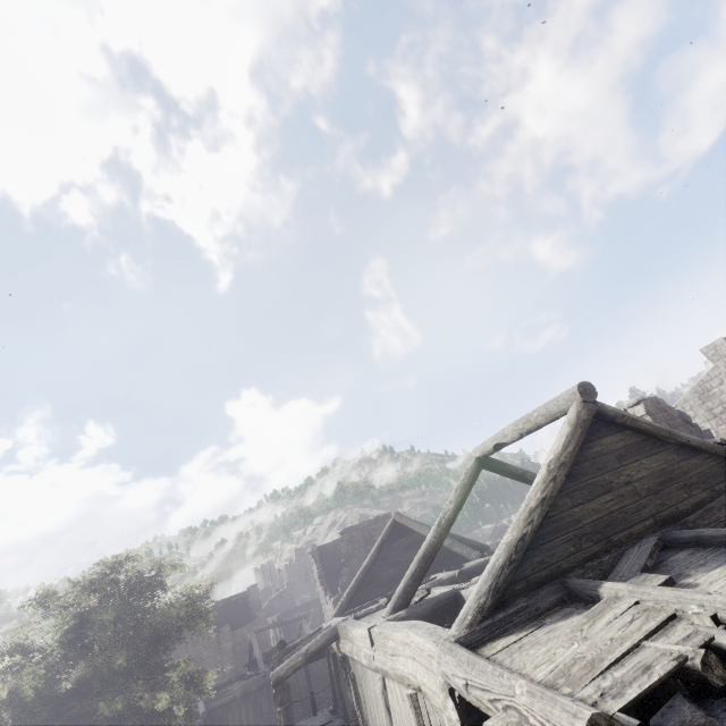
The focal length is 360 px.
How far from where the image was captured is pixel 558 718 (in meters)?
2.91

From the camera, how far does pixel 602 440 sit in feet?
23.4

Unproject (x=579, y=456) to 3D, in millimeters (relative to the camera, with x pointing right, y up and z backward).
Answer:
(4058, -1757, -6816)

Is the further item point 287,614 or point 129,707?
point 287,614

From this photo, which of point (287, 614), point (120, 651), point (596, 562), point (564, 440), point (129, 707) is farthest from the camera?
point (287, 614)

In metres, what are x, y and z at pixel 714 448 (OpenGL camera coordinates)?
(7.35, -1.79, -7.60)

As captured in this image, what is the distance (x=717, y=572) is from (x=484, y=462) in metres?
6.82

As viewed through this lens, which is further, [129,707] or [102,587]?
[102,587]

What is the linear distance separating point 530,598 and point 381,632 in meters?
3.60

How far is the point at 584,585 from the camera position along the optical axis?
514 cm

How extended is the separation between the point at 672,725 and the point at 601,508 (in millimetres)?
3842

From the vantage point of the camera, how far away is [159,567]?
17625 mm

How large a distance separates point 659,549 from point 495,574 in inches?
103

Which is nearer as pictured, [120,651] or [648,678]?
[648,678]

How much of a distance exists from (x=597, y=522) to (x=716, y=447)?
12.4 ft

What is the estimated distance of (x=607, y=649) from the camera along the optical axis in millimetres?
3750

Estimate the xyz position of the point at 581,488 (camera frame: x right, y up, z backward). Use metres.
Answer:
(3.91, -2.24, -6.50)

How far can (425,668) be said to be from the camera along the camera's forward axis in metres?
5.41

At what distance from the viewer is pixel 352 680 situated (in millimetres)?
10805

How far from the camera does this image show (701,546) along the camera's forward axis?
18.5ft

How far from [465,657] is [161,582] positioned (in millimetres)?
18712

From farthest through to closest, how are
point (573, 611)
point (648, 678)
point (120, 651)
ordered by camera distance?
point (120, 651)
point (573, 611)
point (648, 678)

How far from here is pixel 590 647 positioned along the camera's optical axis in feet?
12.7
